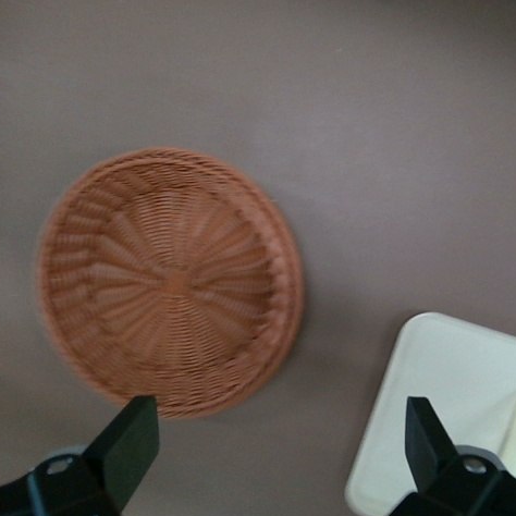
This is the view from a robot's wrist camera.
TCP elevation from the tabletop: 0.34 m
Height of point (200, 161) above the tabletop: 0.06 m
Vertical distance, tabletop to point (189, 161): 0.06 m
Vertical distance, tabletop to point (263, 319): 0.02 m
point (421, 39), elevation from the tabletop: 0.00 m
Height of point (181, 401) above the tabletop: 0.04 m
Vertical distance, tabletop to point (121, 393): 0.05 m
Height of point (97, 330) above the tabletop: 0.02 m
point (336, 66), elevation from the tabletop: 0.00 m
